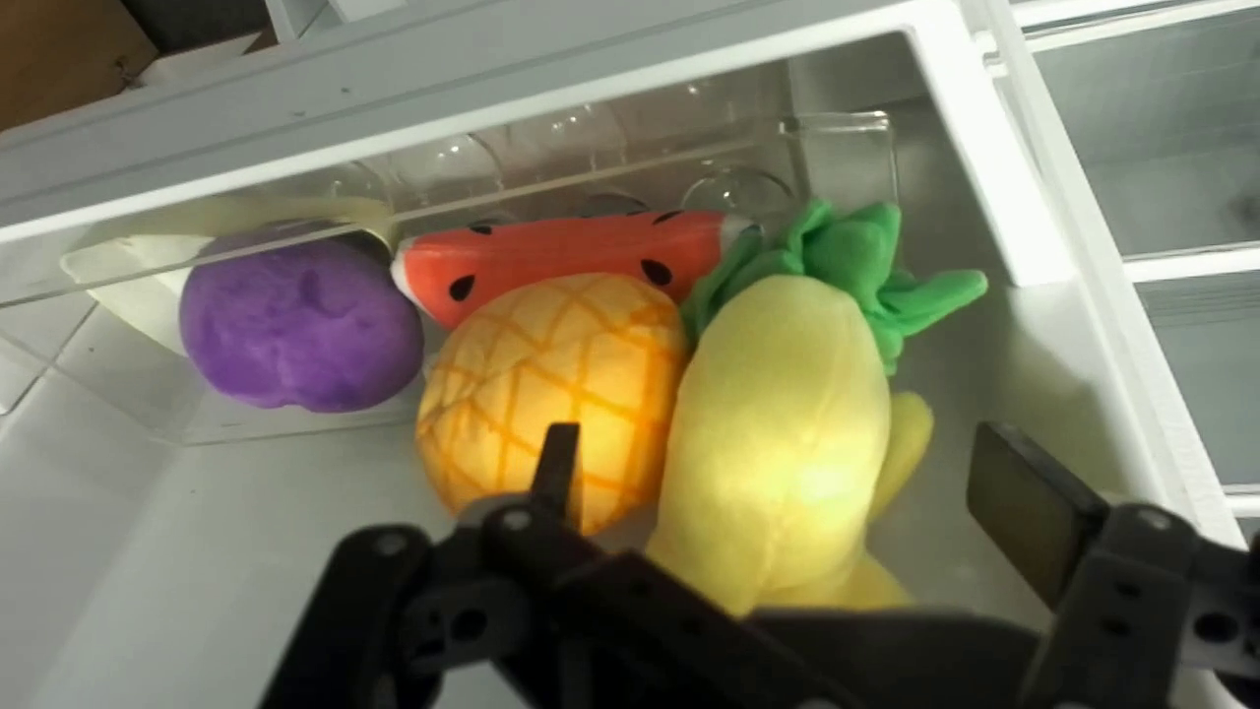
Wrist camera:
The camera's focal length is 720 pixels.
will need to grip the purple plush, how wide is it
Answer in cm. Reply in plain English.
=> It measures about 8.1 centimeters.
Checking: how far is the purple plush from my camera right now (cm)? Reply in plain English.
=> 25.4 centimeters or so.
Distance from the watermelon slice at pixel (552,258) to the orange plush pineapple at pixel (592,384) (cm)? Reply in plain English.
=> It comes to 7.7 centimeters.
